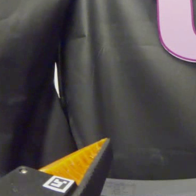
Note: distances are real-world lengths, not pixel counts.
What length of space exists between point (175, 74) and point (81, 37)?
218mm

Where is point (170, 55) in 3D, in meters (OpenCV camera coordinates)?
(0.134, -0.091, 0.294)

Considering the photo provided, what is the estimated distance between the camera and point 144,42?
0.312 metres

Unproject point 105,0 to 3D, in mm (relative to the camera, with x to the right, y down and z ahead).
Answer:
(0, -246, 334)

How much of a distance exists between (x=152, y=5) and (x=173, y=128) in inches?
11.58

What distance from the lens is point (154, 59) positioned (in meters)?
0.307

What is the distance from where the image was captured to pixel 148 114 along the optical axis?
32.2 cm

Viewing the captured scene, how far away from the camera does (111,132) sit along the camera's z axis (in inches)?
13.89

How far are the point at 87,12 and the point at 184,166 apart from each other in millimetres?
441

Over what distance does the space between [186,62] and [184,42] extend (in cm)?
4.5

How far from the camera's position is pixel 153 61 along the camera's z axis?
0.308m

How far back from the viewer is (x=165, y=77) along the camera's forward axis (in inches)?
11.93

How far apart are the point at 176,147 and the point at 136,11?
1.092 feet

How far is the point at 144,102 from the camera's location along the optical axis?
32.2cm

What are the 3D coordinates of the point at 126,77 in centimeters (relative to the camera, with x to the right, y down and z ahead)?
(5.5, -4.6, 33.1)

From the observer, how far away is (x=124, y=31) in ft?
1.065

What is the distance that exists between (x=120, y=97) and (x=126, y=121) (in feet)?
0.185

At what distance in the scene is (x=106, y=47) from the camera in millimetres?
341
